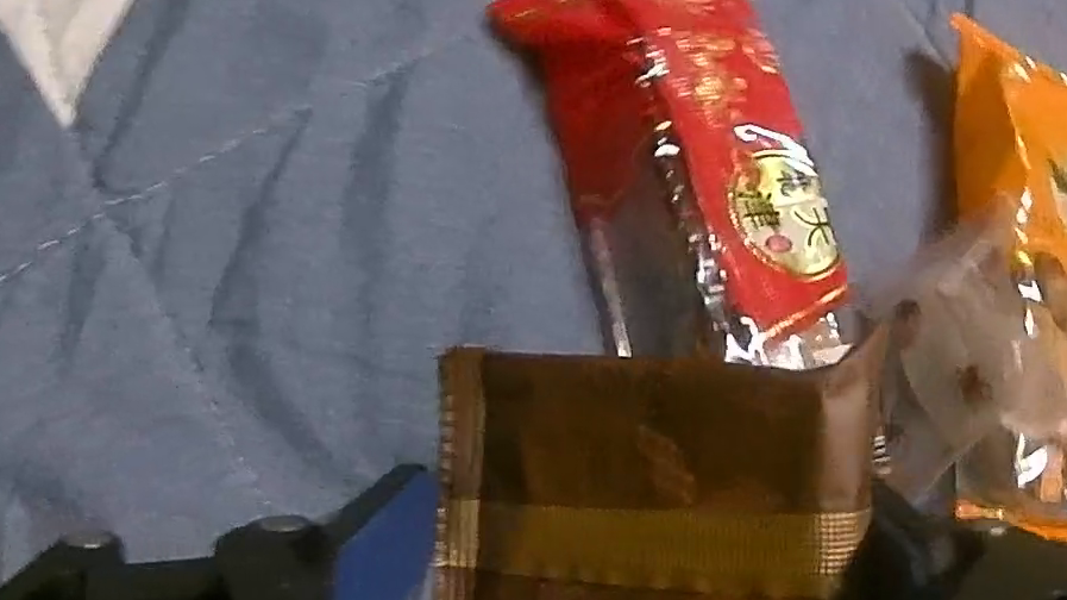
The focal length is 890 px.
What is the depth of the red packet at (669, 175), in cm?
17.9
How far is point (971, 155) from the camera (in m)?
0.207
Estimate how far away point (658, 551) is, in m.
0.134
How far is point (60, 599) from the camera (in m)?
0.075
